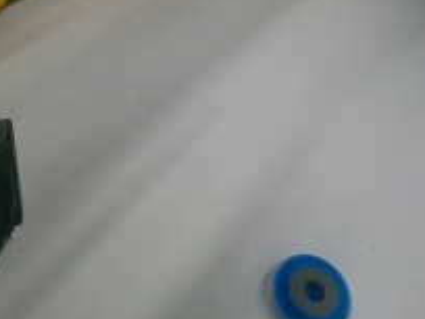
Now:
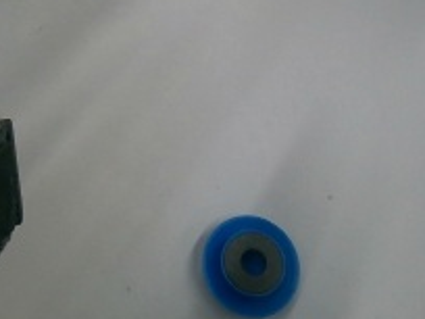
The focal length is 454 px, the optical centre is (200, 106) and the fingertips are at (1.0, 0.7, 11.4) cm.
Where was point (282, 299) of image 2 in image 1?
out of view
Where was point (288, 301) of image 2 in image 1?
out of view
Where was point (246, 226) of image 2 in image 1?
[306, 262]
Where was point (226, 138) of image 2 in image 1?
[287, 192]
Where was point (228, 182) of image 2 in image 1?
[290, 227]
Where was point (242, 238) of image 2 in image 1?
[304, 271]
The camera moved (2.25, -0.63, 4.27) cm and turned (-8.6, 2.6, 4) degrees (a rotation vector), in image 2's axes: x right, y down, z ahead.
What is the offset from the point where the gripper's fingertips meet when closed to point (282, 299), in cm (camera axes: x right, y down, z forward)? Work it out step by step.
Same point in image 1: out of view, so can't triangulate
Estimated depth ≈ 13.0 cm
Right of the camera = (x − centre x) × depth / focal length = (282 − 200) × 13.0 / 454 = 2.3 cm
Down from the camera = (y − centre y) × depth / focal length = (299 − 106) × 13.0 / 454 = 5.5 cm
Offset = (right, down, depth) − fingertips = (2.3, 5.5, 13.0) − (1.0, 0.7, 11.4) = (1.3, 4.8, 1.6) cm
Between the fingers? no
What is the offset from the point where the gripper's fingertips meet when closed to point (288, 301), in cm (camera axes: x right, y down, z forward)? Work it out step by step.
Same point in image 1: out of view, so can't triangulate
Estimated depth ≈ 13.0 cm
Right of the camera = (x − centre x) × depth / focal length = (288 − 200) × 13.0 / 454 = 2.5 cm
Down from the camera = (y − centre y) × depth / focal length = (301 − 106) × 13.0 / 454 = 5.6 cm
Offset = (right, down, depth) − fingertips = (2.5, 5.6, 13.0) − (1.0, 0.7, 11.4) = (1.5, 4.9, 1.6) cm
Between the fingers? no
